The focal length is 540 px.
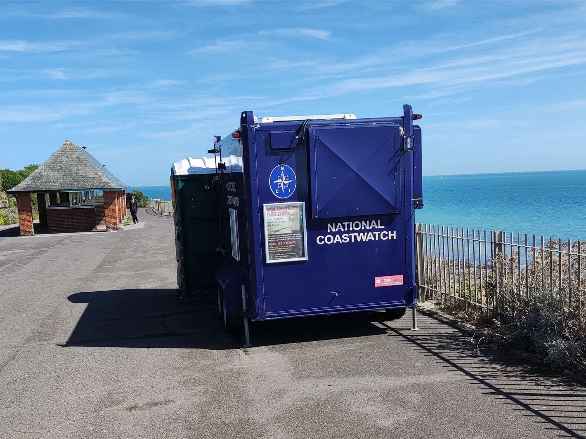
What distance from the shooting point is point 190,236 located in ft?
31.5

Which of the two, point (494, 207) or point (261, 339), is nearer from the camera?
point (261, 339)

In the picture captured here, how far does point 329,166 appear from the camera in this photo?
6.80 meters

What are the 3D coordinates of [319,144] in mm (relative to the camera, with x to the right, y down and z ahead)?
(324, -945, 6756)

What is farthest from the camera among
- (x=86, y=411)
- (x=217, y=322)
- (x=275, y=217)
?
(x=217, y=322)

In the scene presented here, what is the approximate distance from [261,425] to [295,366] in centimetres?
162

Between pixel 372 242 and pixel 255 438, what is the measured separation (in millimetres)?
3338

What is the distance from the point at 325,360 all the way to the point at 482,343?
79.8 inches

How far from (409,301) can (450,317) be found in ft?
4.33

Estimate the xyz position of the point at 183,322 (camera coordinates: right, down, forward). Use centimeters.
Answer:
(-178, 167, 865)

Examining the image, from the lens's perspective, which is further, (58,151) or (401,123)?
(58,151)

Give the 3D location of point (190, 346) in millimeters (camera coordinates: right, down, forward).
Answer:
(-1399, 1739, 7252)

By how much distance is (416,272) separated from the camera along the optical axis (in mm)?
9351

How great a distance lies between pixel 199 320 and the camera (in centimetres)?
870

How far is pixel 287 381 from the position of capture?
5789 mm

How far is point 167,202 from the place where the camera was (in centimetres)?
4623

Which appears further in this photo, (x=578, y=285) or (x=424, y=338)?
(x=424, y=338)

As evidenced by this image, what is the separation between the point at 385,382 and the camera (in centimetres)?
568

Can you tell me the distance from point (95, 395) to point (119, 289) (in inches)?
250

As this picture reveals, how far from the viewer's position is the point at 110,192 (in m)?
28.4

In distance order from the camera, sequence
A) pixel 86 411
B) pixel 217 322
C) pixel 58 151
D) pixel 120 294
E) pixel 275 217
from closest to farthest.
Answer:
pixel 86 411, pixel 275 217, pixel 217 322, pixel 120 294, pixel 58 151

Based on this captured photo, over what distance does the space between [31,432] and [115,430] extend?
2.58ft

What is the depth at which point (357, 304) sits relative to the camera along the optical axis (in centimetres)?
716
